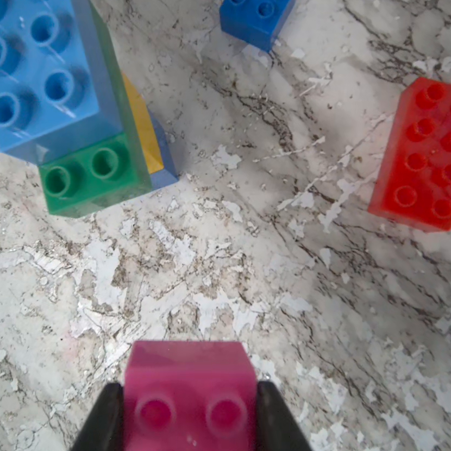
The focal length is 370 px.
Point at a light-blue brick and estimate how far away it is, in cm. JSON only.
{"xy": [41, 59], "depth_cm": 10.2}
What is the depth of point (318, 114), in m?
0.202
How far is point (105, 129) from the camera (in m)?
0.108
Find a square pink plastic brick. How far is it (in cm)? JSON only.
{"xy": [189, 383], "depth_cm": 8.1}
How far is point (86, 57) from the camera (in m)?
0.100
